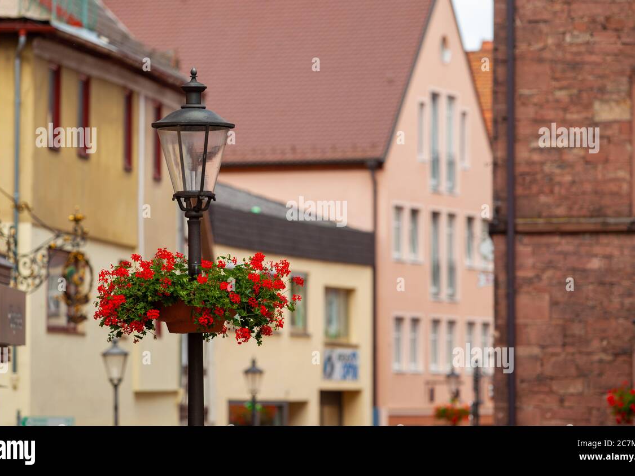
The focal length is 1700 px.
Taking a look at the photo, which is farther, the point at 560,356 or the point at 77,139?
the point at 77,139

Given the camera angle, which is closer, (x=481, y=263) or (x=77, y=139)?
(x=77, y=139)

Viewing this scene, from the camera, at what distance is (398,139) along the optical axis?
48.6 meters

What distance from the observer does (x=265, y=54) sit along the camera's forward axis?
50.9m

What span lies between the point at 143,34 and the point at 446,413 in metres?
16.9

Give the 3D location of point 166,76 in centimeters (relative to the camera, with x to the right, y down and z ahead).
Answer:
(-304, -326, 3415)

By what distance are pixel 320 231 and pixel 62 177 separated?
14546 millimetres

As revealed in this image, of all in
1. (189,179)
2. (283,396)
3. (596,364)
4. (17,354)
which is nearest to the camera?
(189,179)

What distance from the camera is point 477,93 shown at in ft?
177

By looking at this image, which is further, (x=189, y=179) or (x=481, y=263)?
(x=481, y=263)

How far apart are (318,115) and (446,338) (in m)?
7.86

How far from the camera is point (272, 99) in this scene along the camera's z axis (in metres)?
49.9

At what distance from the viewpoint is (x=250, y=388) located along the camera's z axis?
34.7 m

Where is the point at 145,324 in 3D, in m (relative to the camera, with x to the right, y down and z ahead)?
(-1.04, 0.53, 10.28)

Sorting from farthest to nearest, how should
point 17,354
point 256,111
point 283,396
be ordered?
point 256,111 → point 283,396 → point 17,354

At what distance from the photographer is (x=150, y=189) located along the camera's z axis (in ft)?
112

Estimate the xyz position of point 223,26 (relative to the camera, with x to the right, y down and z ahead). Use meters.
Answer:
(-2.88, -6.51, 52.06)

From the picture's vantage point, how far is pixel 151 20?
5275cm

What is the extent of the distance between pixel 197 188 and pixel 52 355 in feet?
62.5

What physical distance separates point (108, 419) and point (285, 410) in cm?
1022

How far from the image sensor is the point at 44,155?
95.1ft

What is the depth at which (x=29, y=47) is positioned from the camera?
2867cm

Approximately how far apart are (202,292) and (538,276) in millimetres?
11834
